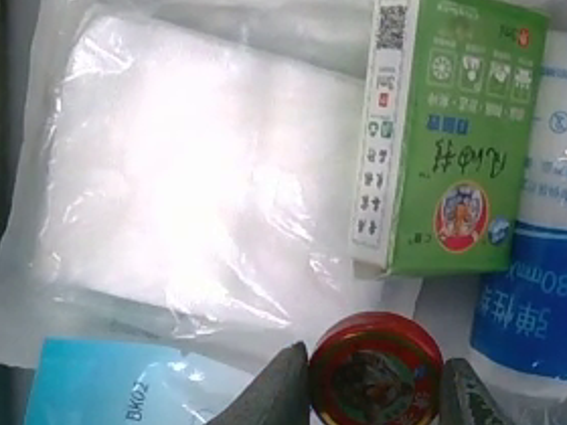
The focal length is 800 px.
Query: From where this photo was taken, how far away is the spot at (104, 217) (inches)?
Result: 6.8 inches
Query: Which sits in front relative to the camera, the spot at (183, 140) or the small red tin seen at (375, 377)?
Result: The small red tin seen at (375, 377)
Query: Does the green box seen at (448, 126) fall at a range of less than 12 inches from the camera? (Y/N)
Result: Y
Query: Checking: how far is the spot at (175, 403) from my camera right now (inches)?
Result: 7.3 inches
